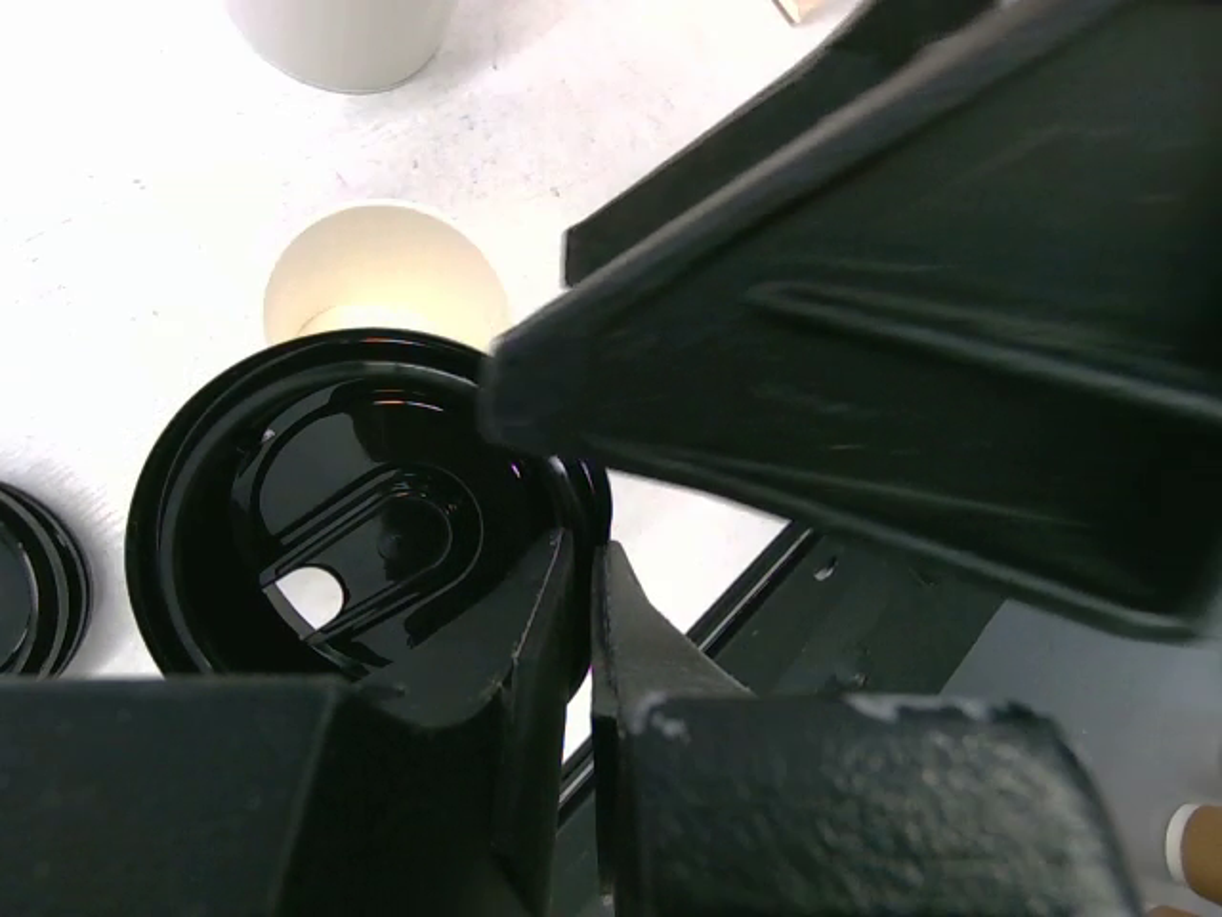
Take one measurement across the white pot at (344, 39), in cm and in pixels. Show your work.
Real size ~ 8.1 cm
Opposite edges: (252, 47), (440, 47)
Size in pixels = 440 - 252 = 188 px
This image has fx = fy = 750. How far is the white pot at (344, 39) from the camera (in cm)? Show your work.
Depth = focal length * real size / size in pixels = 750 * 8.1 / 188 = 32.3 cm
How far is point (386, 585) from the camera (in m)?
0.149
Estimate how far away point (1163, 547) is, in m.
0.079
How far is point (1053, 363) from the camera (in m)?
0.079
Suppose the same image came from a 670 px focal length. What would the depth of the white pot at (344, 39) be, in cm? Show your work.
Depth = focal length * real size / size in pixels = 670 * 8.1 / 188 = 28.9 cm
